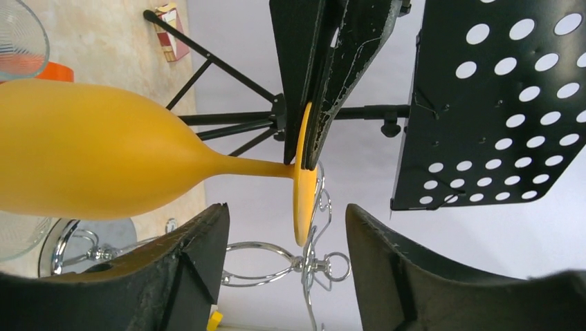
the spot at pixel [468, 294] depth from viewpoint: 47 mm.
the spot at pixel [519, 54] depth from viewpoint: 333 mm.
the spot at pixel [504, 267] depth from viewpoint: 698 mm.
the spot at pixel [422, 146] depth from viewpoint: 438 mm.
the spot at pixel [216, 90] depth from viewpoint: 717 mm.
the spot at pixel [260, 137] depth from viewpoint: 533 mm.
